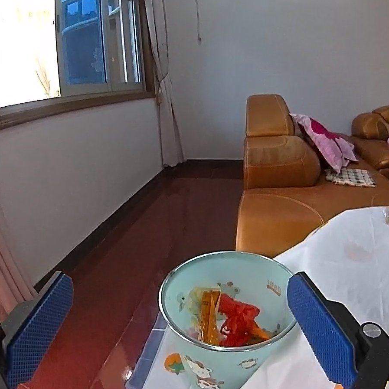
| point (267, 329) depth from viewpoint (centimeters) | 46 |
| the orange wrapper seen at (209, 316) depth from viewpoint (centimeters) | 42 |
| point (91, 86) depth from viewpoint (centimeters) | 160 |
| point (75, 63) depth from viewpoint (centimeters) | 145 |
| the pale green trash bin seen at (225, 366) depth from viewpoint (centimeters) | 31 |
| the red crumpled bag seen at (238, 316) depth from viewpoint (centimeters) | 44 |
